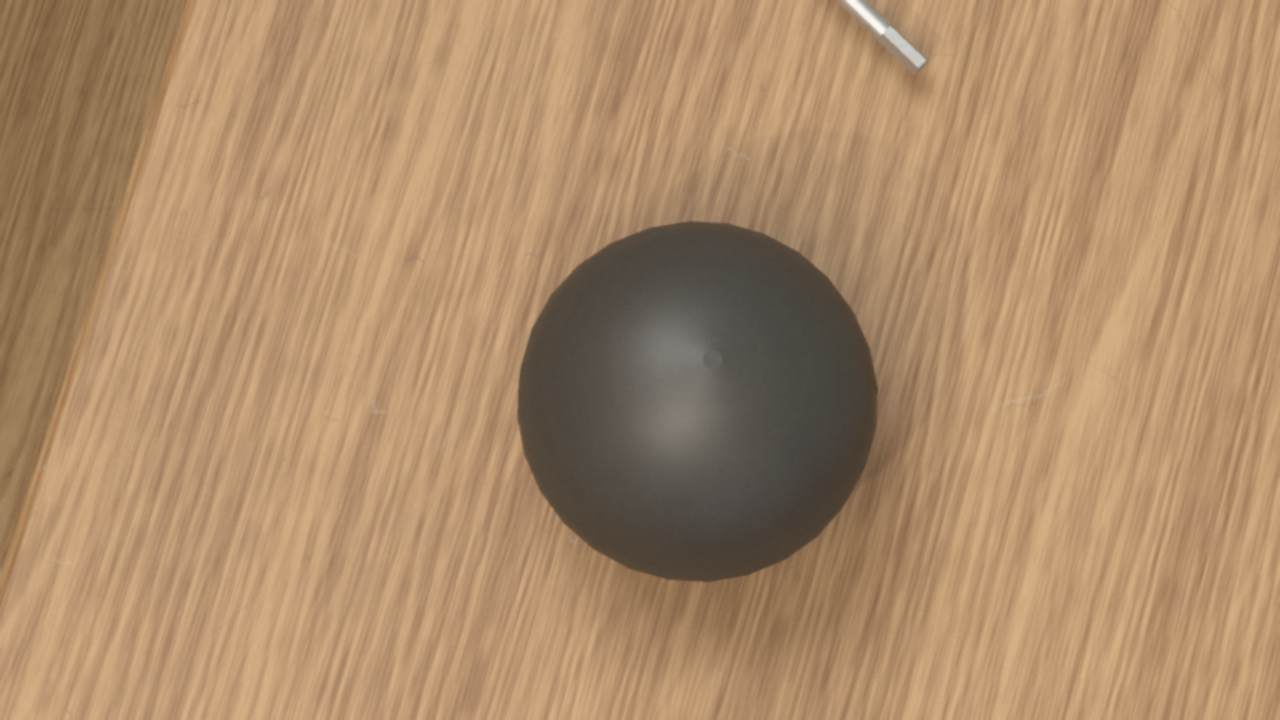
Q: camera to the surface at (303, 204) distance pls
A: About 81.8 centimetres.
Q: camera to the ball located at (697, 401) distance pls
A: About 74.7 centimetres.
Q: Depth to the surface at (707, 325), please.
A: About 75.0 centimetres.
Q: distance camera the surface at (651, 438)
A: About 74.9 centimetres.
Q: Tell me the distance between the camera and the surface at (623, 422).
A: About 75.0 centimetres.
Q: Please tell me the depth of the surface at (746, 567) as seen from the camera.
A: About 76.9 centimetres.
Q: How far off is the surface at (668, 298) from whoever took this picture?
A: About 75.3 centimetres.
